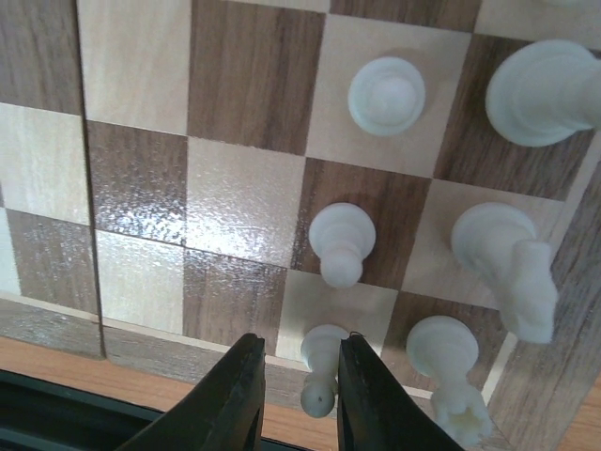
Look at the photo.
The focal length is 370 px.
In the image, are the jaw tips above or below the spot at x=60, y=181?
below

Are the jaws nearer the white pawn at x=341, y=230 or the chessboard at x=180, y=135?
white pawn

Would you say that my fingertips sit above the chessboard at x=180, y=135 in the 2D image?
no

